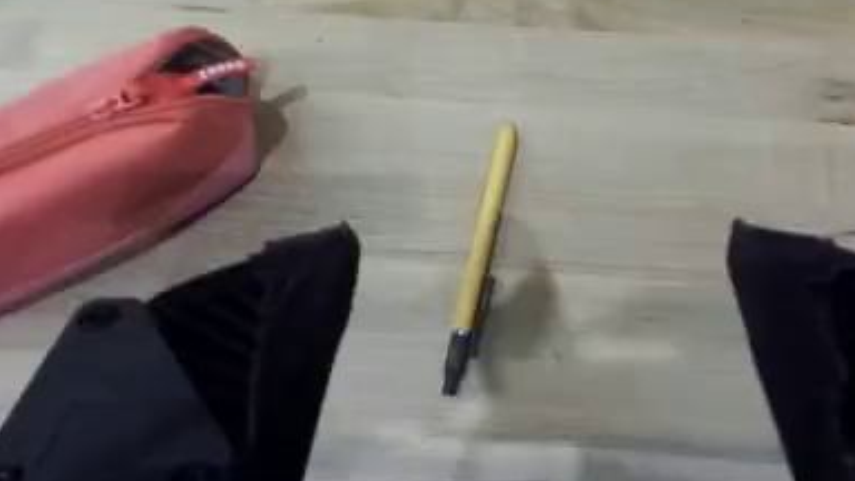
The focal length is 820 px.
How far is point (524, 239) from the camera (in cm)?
43.9
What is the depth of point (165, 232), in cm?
44.7
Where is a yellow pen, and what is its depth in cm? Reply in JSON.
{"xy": [479, 248], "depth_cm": 43.1}
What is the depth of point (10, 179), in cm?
37.7
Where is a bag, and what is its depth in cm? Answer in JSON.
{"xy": [38, 183], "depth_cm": 37.7}
